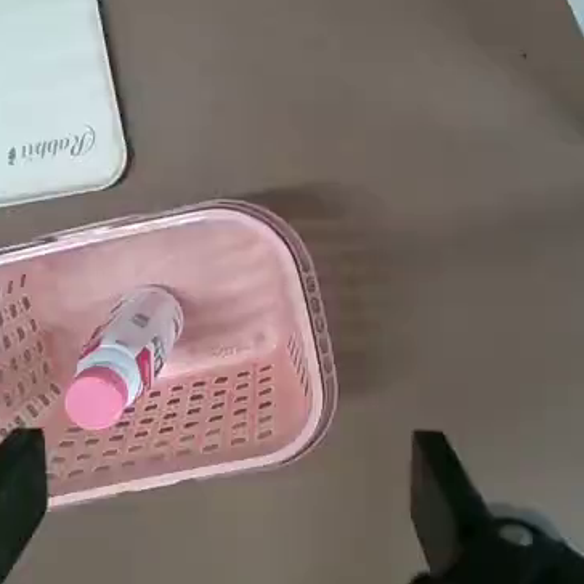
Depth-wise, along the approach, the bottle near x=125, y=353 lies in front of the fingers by 28.1 centimetres.
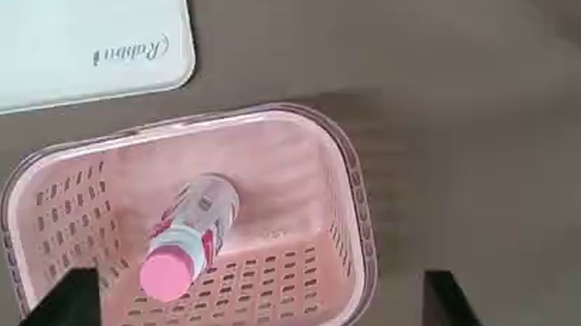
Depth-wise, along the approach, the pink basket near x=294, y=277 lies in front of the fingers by 37.0 centimetres.
